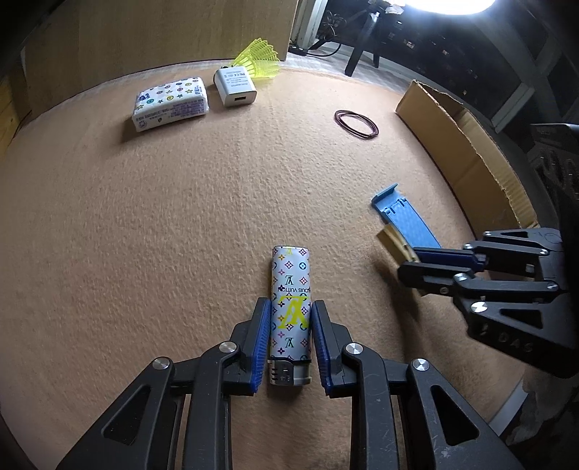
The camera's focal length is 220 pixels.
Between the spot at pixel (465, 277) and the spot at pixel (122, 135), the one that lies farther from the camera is the spot at pixel (122, 135).
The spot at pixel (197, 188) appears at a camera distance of 15.2 cm.
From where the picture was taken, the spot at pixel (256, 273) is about 13.7 cm away.
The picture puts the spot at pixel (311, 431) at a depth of 10.3 cm.
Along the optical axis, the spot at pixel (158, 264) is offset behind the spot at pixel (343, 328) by 2.9 cm.
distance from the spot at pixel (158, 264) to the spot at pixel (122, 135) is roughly 15.9 cm
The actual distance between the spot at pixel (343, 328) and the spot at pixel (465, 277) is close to 7.8 cm.
